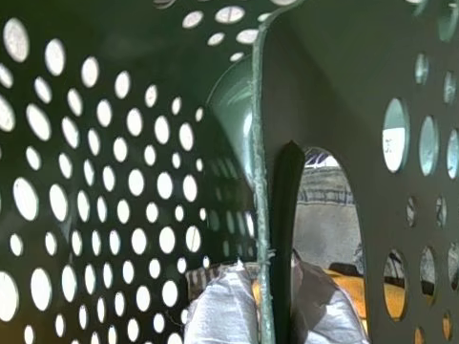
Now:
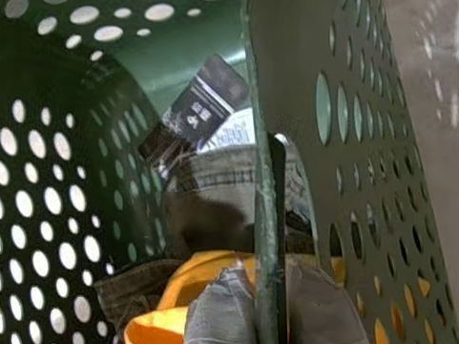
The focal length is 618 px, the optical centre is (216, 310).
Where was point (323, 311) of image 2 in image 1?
on the gripper
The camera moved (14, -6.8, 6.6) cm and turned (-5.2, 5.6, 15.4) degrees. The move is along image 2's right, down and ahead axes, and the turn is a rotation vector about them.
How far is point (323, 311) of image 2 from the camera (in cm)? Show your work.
In image 1: it moves with the camera, so can't triangulate
Depth by eye ≈ 11.5 cm
